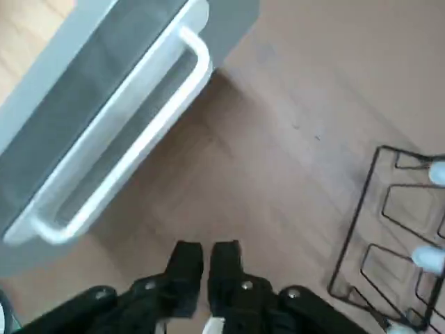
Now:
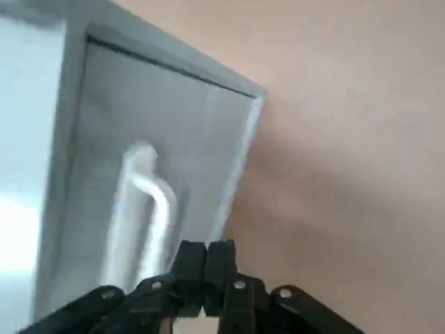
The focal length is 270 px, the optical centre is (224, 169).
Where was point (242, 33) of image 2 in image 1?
out of view
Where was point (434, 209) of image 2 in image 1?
[261, 123]
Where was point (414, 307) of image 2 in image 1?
[221, 207]
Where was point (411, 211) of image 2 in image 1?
[245, 121]
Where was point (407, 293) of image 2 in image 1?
[220, 194]
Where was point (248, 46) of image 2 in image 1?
out of view
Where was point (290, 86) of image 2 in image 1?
out of view
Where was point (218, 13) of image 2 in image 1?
out of view
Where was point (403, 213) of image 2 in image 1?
[239, 121]
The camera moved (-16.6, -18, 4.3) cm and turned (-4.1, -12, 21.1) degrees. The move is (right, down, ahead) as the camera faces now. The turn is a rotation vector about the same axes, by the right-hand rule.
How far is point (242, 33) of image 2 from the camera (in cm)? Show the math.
In image 1: out of view, so can't triangulate
Depth ≈ 39.1 cm
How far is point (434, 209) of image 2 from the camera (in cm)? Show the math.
In image 1: (261, 123)
Lens distortion: small
Without the rotation = (261, 123) rotated by (4.1, 12, -21.1) degrees = (297, 79)
Parallax in x = 297 − 434 = -137 px
Pixels from centre = 297 − 224 = 73 px
Depth = (focal length × move right − pixels from centre × move ahead) ÷ parallax = (270 × (-16.6) − 73 × 4.3) ÷ (-137) = (-4482 − 313.9) ÷ (-137) = -4795.9 ÷ (-137) = 35.0 cm
